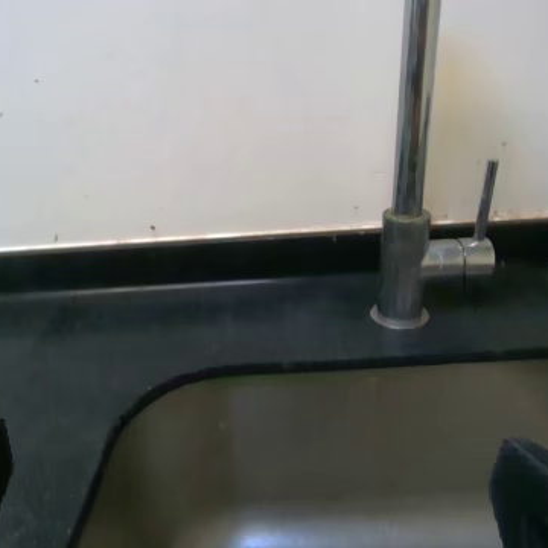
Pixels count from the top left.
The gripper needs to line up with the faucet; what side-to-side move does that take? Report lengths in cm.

I'd say 12.5 cm right.

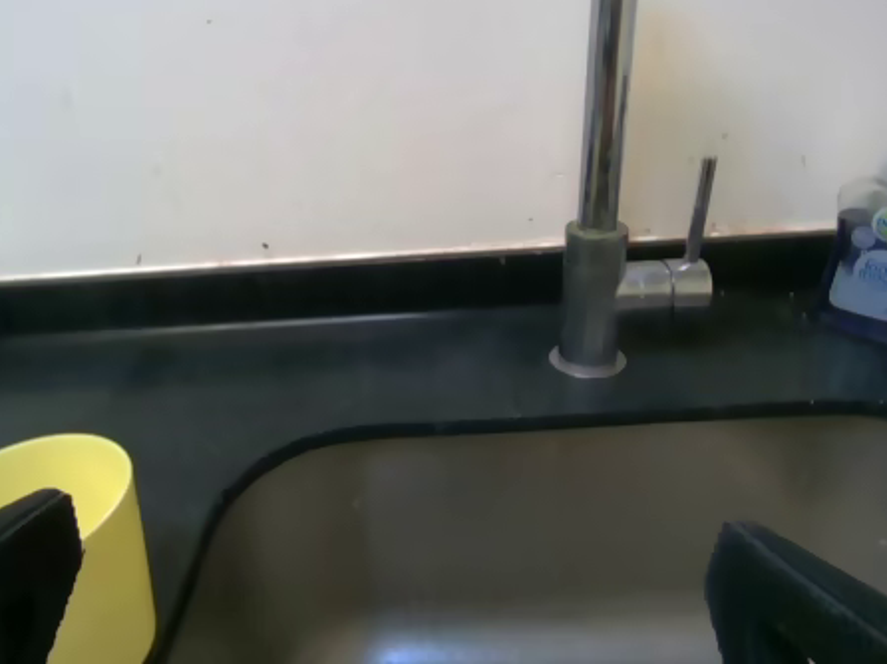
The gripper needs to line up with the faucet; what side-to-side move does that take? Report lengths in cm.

I'd say 12.5 cm right.

